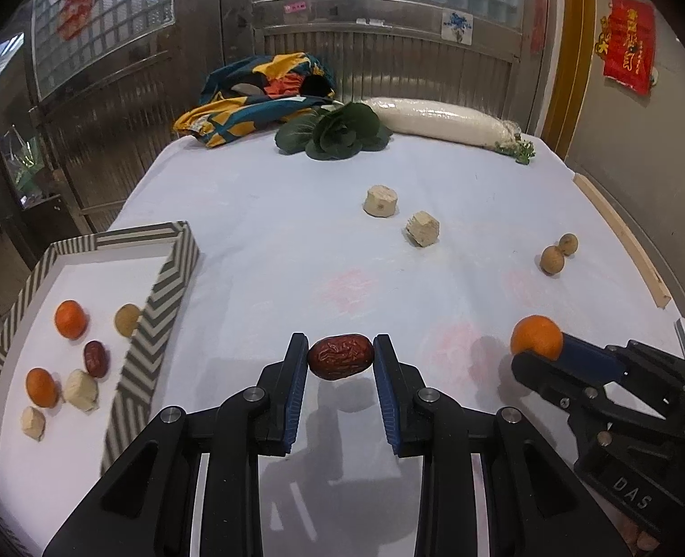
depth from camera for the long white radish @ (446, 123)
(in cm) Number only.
39.7

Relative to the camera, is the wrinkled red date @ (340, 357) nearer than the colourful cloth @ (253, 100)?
yes

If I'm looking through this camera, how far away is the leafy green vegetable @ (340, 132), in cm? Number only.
36.9

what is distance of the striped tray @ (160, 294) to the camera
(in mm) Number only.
161

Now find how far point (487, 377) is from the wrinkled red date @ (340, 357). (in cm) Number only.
11.2

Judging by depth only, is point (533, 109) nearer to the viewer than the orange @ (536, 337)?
no

